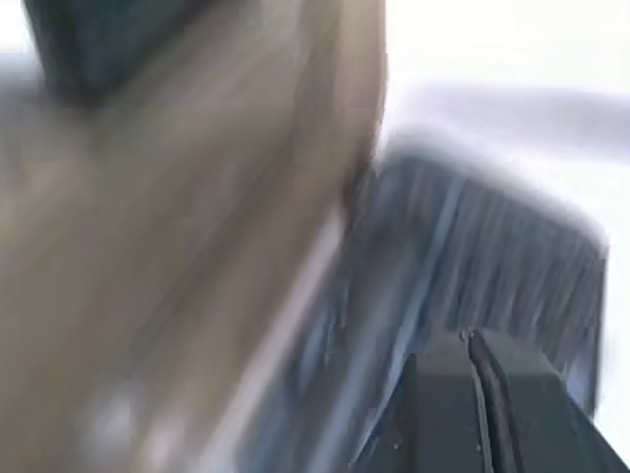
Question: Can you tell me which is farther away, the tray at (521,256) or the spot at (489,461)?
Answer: The tray at (521,256) is farther.

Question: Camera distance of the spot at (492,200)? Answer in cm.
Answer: The spot at (492,200) sits about 22.6 cm away.

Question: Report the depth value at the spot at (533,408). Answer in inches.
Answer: It's roughly 2.7 in from the lens.

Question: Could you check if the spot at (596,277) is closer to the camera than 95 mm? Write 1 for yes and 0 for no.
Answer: 0

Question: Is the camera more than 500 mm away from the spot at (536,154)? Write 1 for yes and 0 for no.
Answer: 0

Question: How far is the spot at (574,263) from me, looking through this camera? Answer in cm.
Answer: About 21.6 cm.

